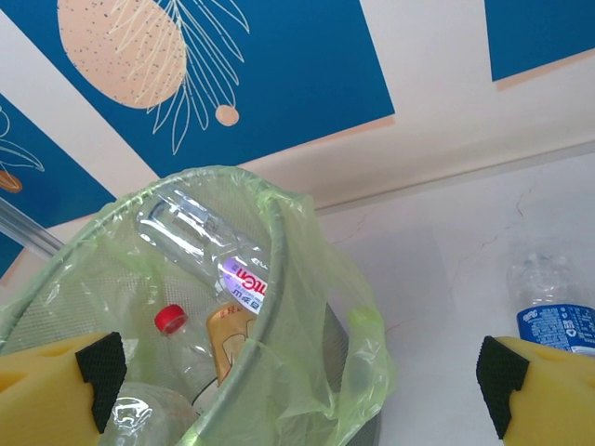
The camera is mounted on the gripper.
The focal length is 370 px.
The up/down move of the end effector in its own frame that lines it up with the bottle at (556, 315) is 14.9 cm down.
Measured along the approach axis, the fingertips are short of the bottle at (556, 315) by 18.7 cm.
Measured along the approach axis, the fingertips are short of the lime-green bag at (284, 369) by 7.7 cm.
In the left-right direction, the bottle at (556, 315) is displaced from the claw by 23.2 cm to the right.
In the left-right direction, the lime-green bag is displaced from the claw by 0.9 cm to the left.
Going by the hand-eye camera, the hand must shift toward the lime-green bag down.
